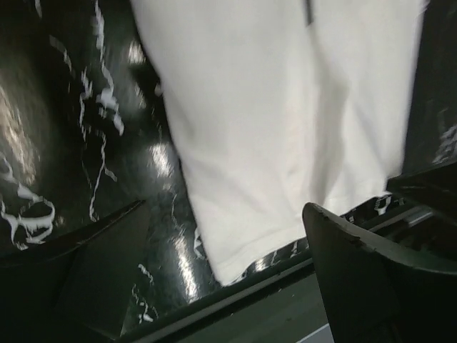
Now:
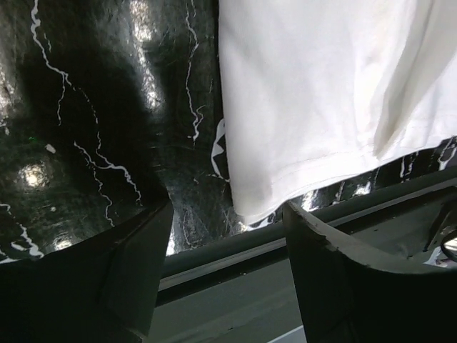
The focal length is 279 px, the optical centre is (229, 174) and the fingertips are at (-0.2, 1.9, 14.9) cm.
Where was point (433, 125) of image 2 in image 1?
[355, 194]
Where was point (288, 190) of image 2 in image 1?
[251, 257]
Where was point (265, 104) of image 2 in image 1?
[222, 217]
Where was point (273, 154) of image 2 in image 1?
[234, 240]
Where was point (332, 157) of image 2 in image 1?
[279, 232]
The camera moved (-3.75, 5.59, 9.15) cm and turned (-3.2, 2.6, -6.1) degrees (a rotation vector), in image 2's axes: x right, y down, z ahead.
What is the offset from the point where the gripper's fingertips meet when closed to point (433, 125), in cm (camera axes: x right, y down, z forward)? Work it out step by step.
Match in image 1: (355, 194)
Lens distortion: small
Corrected for the turn = (355, 194) rotated by (3.2, -2.6, 6.1) degrees = (338, 190)
Disparity in x = 338 - 433 = -95 px
Pixels from centre = 338 - 229 = 109 px
Depth = (focal length * move right - pixels from centre * move ahead) / disparity = (279 * (-3.75) - 109 * 9.15) / (-95) = (-1046.25 - 997.35) / (-95) = -2043.6 / (-95) = 21.5 cm
Right of the camera: about 15.9 cm
Down from the camera: about -3.8 cm
From the fingertips = (right, down, depth) - fingertips = (15.9, -3.8, 21.5) - (-0.2, 1.9, 14.9) = (16.1, -5.7, 6.6) cm
Between the fingers? no
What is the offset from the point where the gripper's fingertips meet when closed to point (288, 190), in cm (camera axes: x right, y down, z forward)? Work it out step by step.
Match in image 1: (251, 257)
Lens distortion: small
Corrected for the turn = (251, 257) rotated by (3.2, -2.6, 6.1) degrees = (230, 241)
Disparity in x = 230 - 288 = -58 px
Pixels from centre = 230 - 229 = 1 px
Depth = (focal length * move right - pixels from centre * move ahead) / disparity = (279 * (-3.75) - 1 * 9.15) / (-58) = (-1046.25 - 9.15) / (-58) = -1055.4 / (-58) = 18.2 cm
Right of the camera = (x - centre x) * depth / focal length = (288 - 229) * 18.2 / 279 = 3.8 cm
Down from the camera = (y - centre y) * depth / focal length = (190 - 174) * 18.2 / 279 = 1.0 cm
From the fingertips = (right, down, depth) - fingertips = (3.8, 1.0, 18.2) - (-0.2, 1.9, 14.9) = (4.0, -0.9, 3.3) cm
Between the fingers? no
